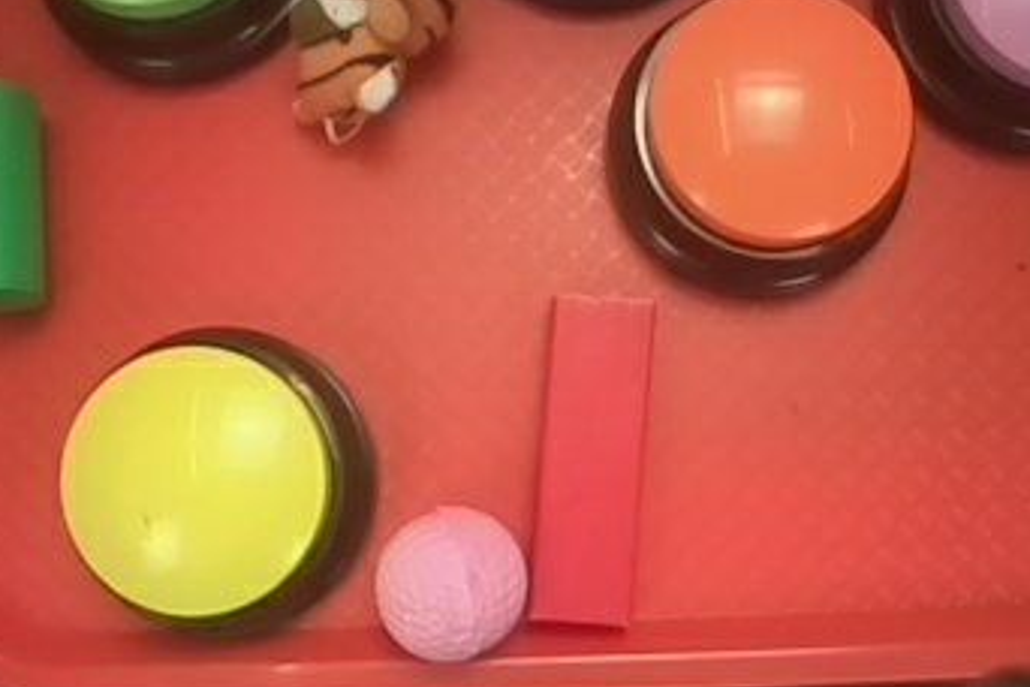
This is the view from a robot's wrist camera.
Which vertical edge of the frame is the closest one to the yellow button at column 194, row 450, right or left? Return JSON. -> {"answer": "left"}
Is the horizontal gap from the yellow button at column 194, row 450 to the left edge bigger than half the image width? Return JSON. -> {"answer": "no"}
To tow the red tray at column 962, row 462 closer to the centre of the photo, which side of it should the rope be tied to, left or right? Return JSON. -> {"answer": "left"}
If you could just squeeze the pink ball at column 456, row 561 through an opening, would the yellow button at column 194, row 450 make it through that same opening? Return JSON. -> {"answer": "no"}
